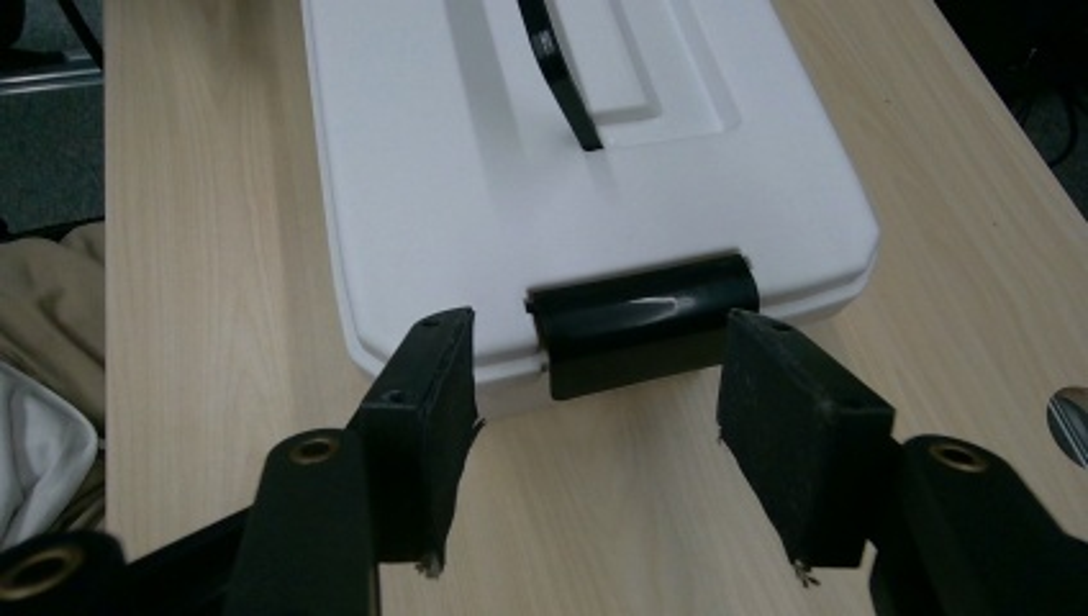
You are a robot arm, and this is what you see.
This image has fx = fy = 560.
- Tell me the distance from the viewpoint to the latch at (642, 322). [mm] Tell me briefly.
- In camera coordinates, the latch at (642, 322) has a depth of 164 mm.
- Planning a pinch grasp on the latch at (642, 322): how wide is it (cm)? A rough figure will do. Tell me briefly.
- The breadth of the latch at (642, 322) is about 4 cm.
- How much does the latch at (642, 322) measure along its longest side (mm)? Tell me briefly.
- Along its longest axis, the latch at (642, 322) measures 68 mm.
